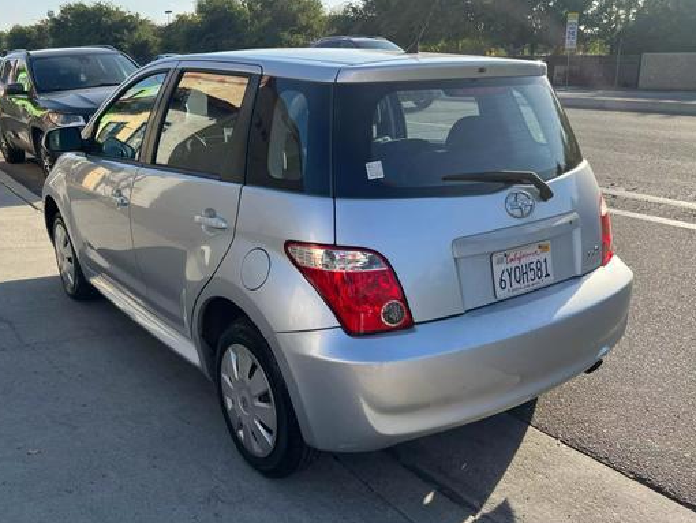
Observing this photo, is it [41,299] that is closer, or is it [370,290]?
[370,290]

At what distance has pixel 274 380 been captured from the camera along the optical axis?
2884 mm

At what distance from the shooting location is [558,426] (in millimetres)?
3530

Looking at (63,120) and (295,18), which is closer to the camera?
(63,120)

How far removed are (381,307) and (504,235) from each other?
58 cm

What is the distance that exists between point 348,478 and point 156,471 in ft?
2.73

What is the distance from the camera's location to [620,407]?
3659 mm

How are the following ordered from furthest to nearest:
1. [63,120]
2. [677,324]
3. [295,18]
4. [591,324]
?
[295,18] → [63,120] → [677,324] → [591,324]

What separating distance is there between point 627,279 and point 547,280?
58 cm

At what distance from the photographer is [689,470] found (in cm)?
312

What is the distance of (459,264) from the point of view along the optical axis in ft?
8.93

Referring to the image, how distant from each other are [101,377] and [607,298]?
2.71 m

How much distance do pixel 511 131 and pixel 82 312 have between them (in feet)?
11.1

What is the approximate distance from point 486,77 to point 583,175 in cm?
64

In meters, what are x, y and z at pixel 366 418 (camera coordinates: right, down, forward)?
(0.07, 0.56, 2.64)

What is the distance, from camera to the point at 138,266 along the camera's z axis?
404 cm

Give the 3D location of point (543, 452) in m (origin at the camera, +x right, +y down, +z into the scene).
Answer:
(0.88, 0.85, 3.32)

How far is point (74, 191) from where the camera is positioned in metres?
4.83

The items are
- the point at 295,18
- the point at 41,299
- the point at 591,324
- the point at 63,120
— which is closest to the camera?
the point at 591,324

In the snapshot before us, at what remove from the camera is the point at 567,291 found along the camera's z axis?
307cm

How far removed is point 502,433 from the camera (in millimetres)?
3496

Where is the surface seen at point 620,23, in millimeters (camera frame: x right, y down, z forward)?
(16891, -14726, 46394)

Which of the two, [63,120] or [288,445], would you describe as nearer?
[288,445]
